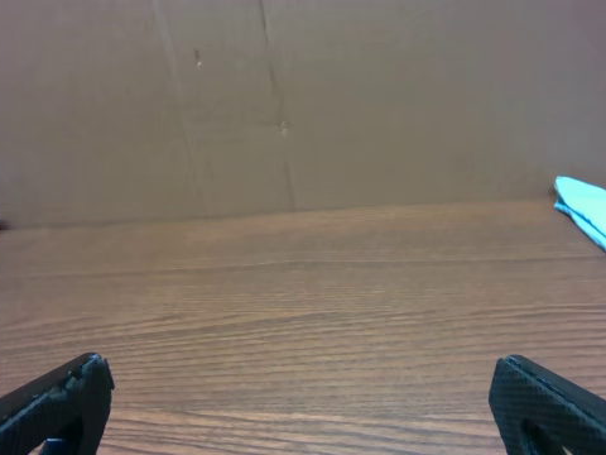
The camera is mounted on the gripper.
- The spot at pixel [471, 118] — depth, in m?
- 0.548 m
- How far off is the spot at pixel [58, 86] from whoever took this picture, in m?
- 0.602 m
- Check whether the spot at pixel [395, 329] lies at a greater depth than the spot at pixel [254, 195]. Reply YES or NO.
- NO
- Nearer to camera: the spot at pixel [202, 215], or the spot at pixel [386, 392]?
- the spot at pixel [386, 392]
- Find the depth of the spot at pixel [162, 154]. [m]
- 0.629 m
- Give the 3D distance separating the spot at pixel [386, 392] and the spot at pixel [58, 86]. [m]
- 0.616 m
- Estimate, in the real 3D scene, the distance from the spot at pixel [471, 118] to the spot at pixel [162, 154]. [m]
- 0.452 m
